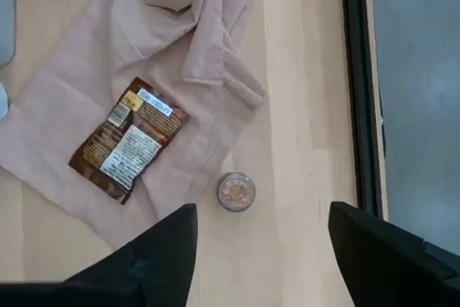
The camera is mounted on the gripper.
If the beige-pink cloth seen at (130, 40) is your reference, is the packet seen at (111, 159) up or down in this image?
down

If the gripper fingers can only open to 20 cm, is the packet narrow enough to fit between them? Yes or no?
yes

In this wrist photo, which way must the beige-pink cloth seen at (130, 40) be shifted sideways to sit at the horizontal centre?
right

Does the packet need to be pushed right or left to be horizontally centred in the photo?
right

